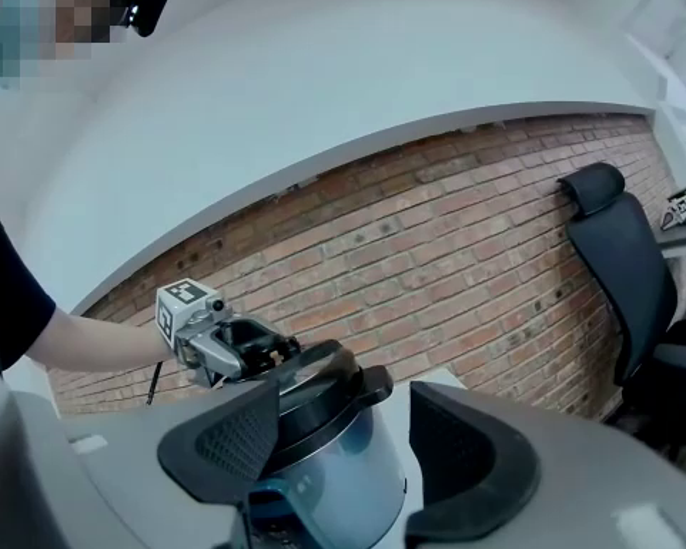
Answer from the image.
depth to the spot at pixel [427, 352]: 58.6 centimetres
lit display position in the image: not in frame
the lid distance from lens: 20.6 centimetres
